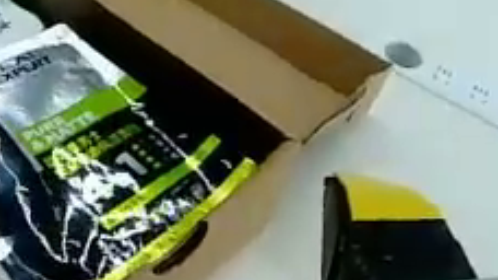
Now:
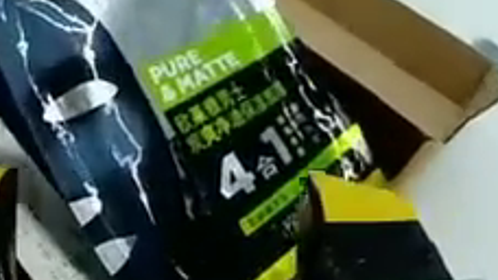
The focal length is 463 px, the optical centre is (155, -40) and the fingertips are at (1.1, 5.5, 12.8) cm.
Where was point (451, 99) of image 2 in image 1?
[346, 100]
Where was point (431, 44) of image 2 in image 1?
[332, 52]
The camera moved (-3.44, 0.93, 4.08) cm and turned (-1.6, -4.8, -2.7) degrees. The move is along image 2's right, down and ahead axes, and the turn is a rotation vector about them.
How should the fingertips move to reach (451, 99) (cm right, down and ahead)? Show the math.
In image 1: (346, 100)
Lens distortion: too large to triangulate
Depth by eye: about 25.9 cm
Right of the camera: about 20.2 cm
Down from the camera: about 9.5 cm
Offset = (right, down, depth) - fingertips = (20.2, 9.5, 25.9) - (1.1, 5.5, 12.8) = (19.1, 4.0, 13.1) cm
Is that point where the fingertips would close? no
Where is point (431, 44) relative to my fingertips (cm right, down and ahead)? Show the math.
In image 1: (332, 52)
Lens distortion: too large to triangulate
Depth by eye: about 28.2 cm
Right of the camera: about 19.6 cm
Down from the camera: about 6.0 cm
Offset = (right, down, depth) - fingertips = (19.6, 6.0, 28.2) - (1.1, 5.5, 12.8) = (18.5, 0.5, 15.4) cm
Is that point where the fingertips would close? no
